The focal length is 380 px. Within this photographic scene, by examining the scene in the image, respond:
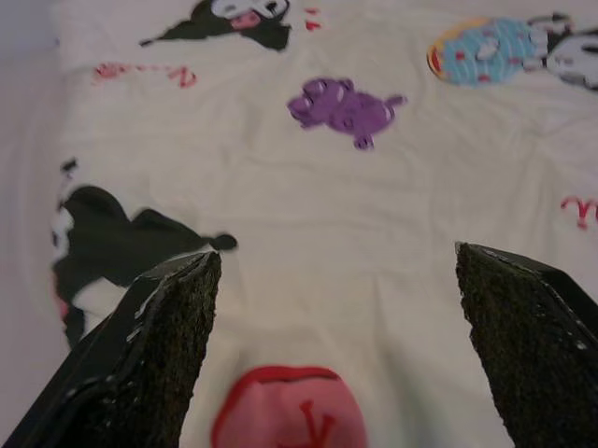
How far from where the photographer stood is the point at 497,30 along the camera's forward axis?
45.6cm

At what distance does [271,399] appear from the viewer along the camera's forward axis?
197mm

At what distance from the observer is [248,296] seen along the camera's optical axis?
252 millimetres

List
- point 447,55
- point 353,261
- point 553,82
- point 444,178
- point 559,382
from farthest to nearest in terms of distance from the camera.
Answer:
1. point 447,55
2. point 553,82
3. point 444,178
4. point 353,261
5. point 559,382

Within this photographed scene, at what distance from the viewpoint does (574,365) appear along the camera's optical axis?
0.202 ft

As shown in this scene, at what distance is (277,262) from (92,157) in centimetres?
22.4

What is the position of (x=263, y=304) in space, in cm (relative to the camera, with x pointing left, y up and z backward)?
(2.5, -5.1, -24.6)

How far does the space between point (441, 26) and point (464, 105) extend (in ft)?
0.550

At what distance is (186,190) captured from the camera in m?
0.323

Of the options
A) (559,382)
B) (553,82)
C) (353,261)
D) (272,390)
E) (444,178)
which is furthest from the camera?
(553,82)

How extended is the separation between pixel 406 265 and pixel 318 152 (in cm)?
13.9

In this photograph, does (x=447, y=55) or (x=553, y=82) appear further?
(x=447, y=55)

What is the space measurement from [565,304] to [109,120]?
1.421ft

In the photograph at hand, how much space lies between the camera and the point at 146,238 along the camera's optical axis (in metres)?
0.289

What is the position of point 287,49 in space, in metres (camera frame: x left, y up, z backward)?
(0.018, 0.217, -0.474)

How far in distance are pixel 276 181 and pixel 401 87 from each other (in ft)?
0.606

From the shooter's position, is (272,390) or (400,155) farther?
(400,155)

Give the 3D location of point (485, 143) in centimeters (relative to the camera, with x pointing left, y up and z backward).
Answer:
(-16.2, 7.3, -33.8)

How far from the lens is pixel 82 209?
317 millimetres

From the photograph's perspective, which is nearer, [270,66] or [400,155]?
[400,155]

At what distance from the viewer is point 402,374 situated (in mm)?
206

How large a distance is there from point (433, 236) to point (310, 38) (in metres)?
0.339

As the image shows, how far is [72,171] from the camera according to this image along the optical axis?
0.355 m
